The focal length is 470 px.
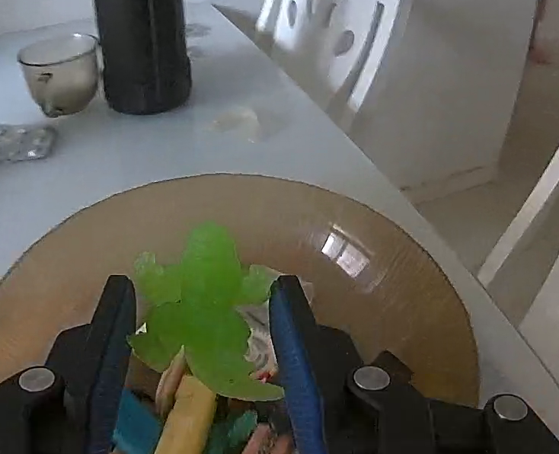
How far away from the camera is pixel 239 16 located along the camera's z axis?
3.150 feet

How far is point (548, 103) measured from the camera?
2.488m

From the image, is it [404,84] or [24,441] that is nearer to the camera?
[24,441]

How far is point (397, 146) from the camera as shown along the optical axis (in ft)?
4.779

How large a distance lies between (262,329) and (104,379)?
0.188 feet

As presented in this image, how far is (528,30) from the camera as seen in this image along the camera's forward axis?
137.1cm

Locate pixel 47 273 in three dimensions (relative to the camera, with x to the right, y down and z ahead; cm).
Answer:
(-14.2, 3.2, 26.6)

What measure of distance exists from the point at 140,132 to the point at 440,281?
37.7 centimetres

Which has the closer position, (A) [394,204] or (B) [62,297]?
(B) [62,297]

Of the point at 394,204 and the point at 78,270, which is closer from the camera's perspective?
the point at 78,270

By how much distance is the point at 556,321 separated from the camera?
0.564 meters

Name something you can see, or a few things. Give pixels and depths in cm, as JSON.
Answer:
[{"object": "yellow stick", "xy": [183, 445], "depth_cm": 22.4}, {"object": "bowl", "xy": [384, 238], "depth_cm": 29.4}]

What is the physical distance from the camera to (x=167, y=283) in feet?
0.424

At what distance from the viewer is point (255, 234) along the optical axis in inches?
12.89

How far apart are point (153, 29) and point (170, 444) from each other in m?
0.401

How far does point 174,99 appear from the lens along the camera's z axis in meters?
0.534

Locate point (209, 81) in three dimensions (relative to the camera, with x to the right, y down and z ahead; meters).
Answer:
(-0.095, -0.201, 0.621)

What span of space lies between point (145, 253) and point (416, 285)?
179mm
